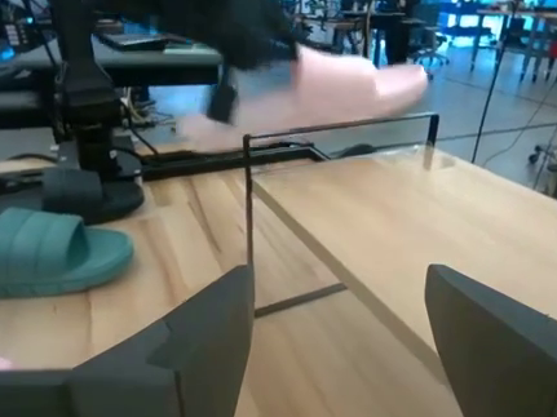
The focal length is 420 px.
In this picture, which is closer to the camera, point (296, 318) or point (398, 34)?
point (296, 318)

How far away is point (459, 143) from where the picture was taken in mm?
3102

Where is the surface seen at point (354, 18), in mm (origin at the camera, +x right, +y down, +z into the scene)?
(749, -1853, 4017)

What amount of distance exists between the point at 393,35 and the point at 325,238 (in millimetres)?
4170

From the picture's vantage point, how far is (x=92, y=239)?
0.49 metres

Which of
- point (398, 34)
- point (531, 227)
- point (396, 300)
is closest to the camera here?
point (396, 300)

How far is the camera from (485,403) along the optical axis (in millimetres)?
76

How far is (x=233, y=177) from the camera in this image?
71.4cm

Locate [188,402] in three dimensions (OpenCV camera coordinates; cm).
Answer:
(-1.3, 2.8, 6.2)

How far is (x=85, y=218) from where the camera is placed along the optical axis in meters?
0.56

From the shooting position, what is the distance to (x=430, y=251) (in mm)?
245

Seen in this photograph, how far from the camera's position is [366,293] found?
8.53 inches

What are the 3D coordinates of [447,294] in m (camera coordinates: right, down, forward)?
(0.037, 0.019, 0.090)

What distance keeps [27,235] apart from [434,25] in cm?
421.9

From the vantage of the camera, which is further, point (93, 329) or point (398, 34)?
point (398, 34)

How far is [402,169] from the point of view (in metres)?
0.37

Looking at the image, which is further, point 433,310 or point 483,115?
point 483,115

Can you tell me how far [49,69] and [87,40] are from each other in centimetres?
47.1

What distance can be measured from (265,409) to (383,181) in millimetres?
201

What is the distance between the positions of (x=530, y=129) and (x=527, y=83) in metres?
1.72

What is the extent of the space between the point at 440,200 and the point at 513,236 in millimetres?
62

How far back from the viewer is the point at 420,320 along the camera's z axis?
193mm

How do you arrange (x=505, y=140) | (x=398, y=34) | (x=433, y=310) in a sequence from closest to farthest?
(x=433, y=310) < (x=505, y=140) < (x=398, y=34)
